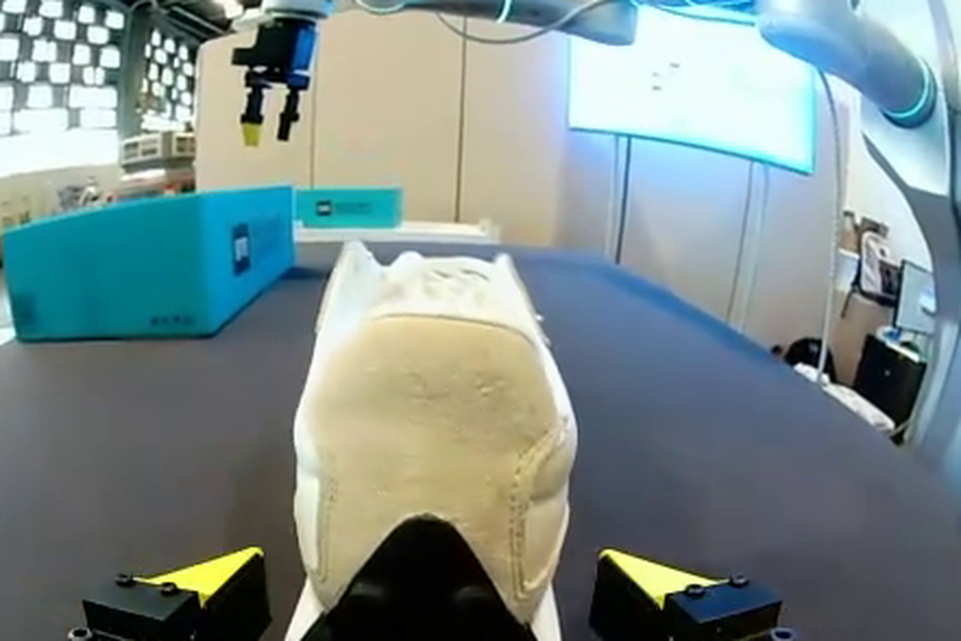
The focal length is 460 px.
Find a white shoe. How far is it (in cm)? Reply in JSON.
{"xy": [434, 410], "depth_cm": 8.6}
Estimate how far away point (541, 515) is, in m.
0.098
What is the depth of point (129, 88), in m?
4.472
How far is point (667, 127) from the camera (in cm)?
143.2
